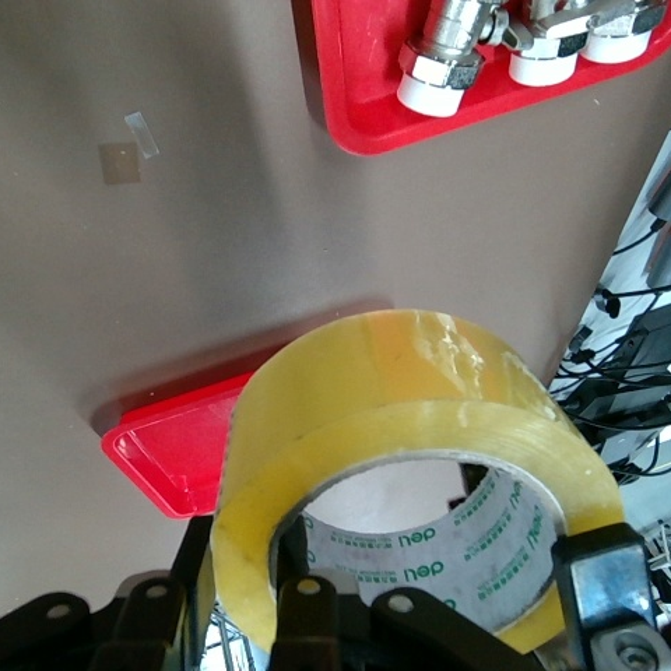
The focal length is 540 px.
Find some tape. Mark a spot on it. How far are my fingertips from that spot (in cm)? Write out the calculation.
Where the fingertips would meet: pixel (247, 546), depth ≈ 16.4 cm
Tape: pixel (375, 390), depth ≈ 12.8 cm
Ahead = object depth - fingertip depth = 12.8 - 16.4 = -3.6 cm
Right of the fingertips ≈ 3.3 cm
Down from the fingertips ≈ -5.1 cm
Straight-line distance = sqrt(ahead^2 + right^2 + down^2) = sqrt((-3.6)^2 + 3.3^2 + (-5.1)^2) = 7.1 cm
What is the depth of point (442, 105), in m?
0.334
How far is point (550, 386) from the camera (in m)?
0.804
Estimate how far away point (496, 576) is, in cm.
17.9
